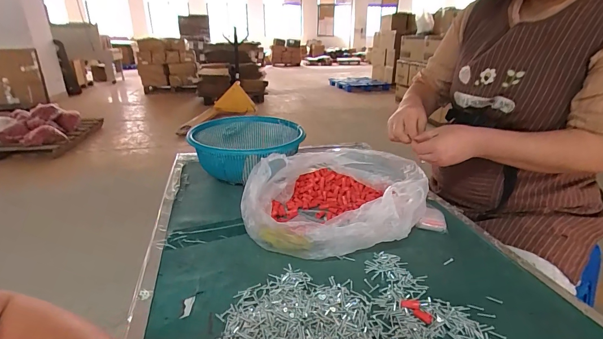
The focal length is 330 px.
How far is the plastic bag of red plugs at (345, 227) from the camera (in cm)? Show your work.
Endpoints: (240, 209), (428, 193)
Actual size ≈ 37.9 cm
Apparent size = √((428 - 240)² + (209 - 193)²) = 189 px
Depth = focal length × actual size / apparent size = 330 × 37.9 / 189 = 66.2 cm
